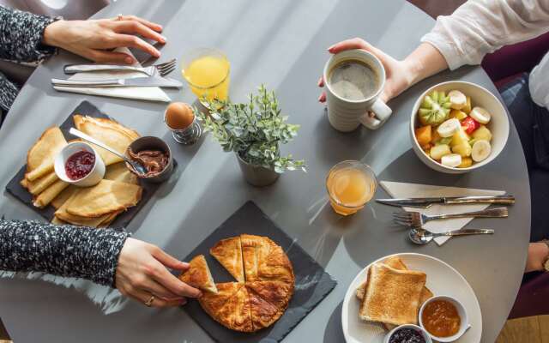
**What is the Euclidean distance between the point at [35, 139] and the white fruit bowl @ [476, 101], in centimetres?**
72.8 centimetres.

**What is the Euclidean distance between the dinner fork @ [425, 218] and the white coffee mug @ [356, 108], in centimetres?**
20.1 centimetres.

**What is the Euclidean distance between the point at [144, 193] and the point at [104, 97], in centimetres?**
19.8 centimetres.

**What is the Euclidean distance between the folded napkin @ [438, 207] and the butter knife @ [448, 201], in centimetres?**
1.8 centimetres.

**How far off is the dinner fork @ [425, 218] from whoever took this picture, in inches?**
36.9 inches.

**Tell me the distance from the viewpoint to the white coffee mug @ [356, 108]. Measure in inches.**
36.0 inches.

